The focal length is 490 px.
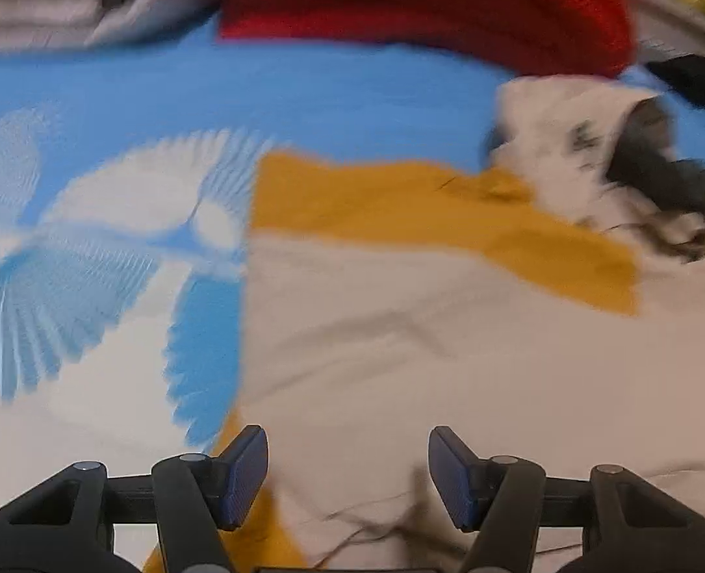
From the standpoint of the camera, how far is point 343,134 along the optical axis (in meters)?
0.430

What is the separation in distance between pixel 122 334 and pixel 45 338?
0.183 feet

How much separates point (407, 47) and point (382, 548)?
1.966ft

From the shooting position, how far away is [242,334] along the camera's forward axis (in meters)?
0.280

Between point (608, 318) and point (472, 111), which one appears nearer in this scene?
point (608, 318)

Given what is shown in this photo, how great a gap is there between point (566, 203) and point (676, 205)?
0.125m

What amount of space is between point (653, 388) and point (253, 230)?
284 mm

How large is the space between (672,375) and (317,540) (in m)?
0.261

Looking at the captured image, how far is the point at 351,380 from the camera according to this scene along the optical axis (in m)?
0.238

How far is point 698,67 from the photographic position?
2.358 feet

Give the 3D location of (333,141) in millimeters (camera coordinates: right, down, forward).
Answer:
(-17, -131, 421)

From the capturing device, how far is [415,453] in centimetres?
21.7

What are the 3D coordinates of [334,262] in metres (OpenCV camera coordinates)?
(-0.010, -0.014, 0.275)

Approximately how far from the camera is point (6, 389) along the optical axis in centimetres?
23.4

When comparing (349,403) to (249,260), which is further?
(249,260)

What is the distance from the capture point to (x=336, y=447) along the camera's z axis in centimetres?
21.5

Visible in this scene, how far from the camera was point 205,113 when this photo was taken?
1.453ft

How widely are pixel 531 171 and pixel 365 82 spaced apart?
244mm

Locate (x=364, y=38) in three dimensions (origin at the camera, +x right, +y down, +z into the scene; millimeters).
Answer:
(15, -327, 574)

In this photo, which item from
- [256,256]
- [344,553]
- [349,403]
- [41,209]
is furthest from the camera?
[41,209]

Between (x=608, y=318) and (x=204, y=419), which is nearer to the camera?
(x=204, y=419)

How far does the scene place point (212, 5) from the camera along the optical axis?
0.614 meters

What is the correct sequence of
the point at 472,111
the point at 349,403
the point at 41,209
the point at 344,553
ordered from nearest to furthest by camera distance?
the point at 344,553 → the point at 349,403 → the point at 41,209 → the point at 472,111
